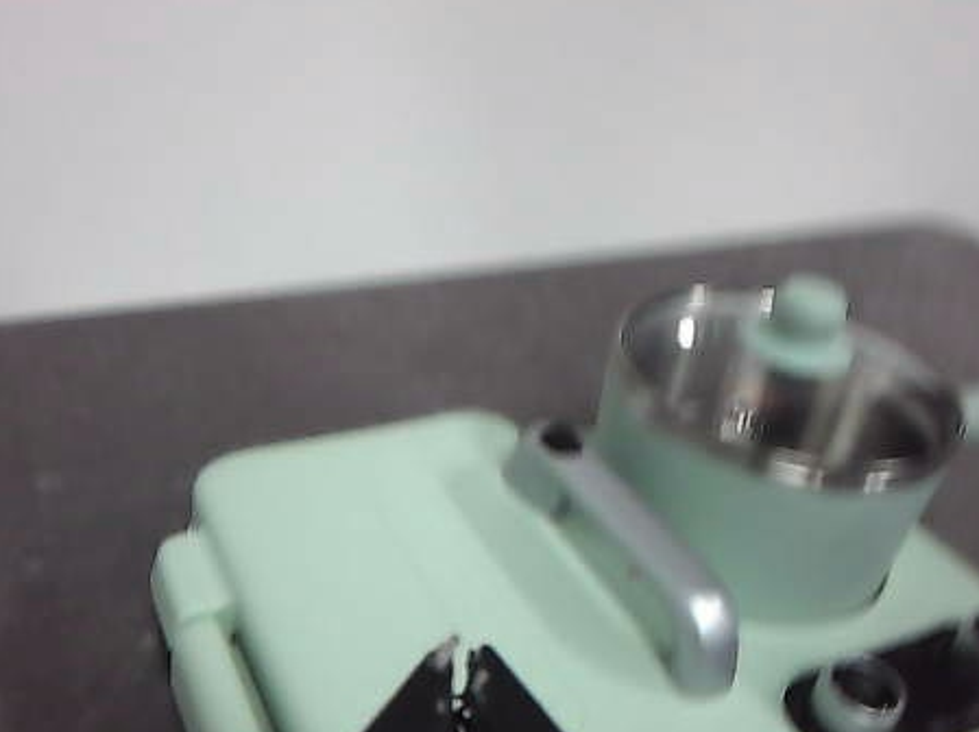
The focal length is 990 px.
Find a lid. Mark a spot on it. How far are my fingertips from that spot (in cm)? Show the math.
Where the fingertips would meet: at (469, 680), depth: about 12.3 cm
Lid: at (766, 377), depth: about 44.3 cm
Ahead = object depth - fingertip depth = 44.3 - 12.3 = 32.0 cm
Right of the fingertips: about 13.5 cm
Down from the fingertips: about -5.9 cm
Distance = sqrt(ahead^2 + right^2 + down^2) = sqrt(32.0^2 + 13.5^2 + (-5.9)^2) = 35.2 cm
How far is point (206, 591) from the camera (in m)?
0.394
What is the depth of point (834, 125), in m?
0.975
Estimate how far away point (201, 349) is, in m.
0.692
